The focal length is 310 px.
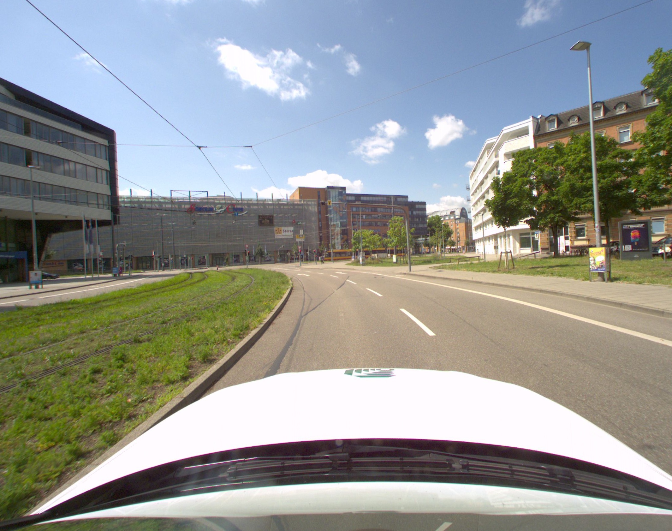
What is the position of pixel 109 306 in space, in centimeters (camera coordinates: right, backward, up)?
(-849, -1262, -148)

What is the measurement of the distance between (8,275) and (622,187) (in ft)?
218

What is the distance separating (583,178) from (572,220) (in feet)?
44.7

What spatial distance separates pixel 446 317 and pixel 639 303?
15.3 feet

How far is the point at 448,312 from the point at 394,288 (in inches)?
258

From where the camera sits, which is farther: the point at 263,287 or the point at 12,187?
the point at 12,187

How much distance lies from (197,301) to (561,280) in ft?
47.5

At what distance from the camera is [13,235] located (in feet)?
151

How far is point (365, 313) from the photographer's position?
26.8 ft

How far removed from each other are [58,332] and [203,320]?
3.06m

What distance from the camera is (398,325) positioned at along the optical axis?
6.61 metres

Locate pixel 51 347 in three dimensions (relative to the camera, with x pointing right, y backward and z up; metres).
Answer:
(-5.34, -6.47, -1.52)

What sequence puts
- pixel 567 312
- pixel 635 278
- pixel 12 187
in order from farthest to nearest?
pixel 12 187 → pixel 635 278 → pixel 567 312

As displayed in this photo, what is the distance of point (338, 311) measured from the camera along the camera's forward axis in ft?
28.8

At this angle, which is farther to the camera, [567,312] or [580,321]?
[567,312]

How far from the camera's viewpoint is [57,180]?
42447mm

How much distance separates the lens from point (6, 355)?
5897 millimetres

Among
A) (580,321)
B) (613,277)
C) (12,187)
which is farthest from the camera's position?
(12,187)

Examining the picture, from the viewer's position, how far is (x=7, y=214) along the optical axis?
3956cm

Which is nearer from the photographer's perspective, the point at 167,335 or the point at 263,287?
the point at 167,335

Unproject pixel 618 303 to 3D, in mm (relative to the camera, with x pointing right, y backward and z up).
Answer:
(7113, -7073, -950)

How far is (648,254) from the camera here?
15.9 m

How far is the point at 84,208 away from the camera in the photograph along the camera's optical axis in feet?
158
